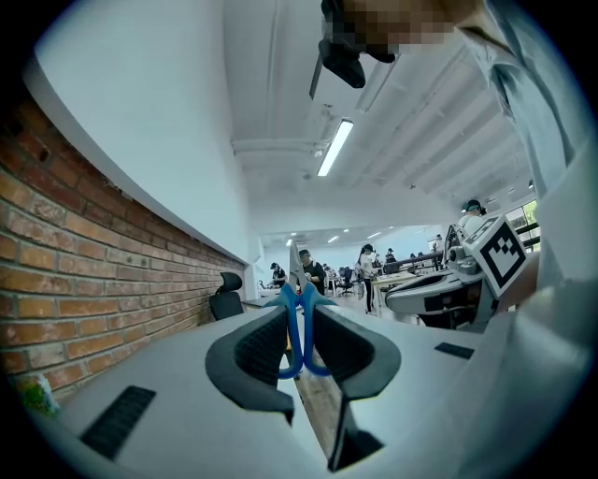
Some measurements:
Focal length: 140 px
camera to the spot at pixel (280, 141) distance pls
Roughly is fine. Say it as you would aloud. one hundred seventy-two centimetres
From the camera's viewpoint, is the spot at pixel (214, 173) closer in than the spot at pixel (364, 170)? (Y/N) Y
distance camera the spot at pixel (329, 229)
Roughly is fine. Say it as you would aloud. three hundred seventy-one centimetres
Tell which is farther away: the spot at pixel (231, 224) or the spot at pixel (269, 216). the spot at pixel (269, 216)
